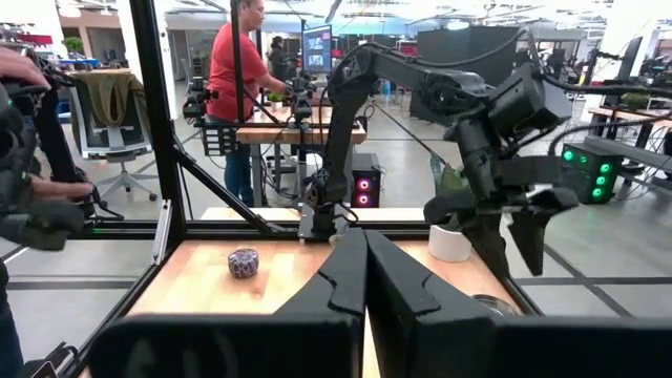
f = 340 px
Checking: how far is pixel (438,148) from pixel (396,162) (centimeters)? 95.7 centimeters.
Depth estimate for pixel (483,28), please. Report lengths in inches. 187.1 inches.
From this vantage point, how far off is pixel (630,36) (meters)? 3.491 meters.
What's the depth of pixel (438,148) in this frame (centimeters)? 473.5 centimeters.
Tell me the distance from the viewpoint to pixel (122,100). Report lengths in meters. 2.749 meters.
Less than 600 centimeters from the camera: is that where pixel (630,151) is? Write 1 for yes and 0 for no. 1
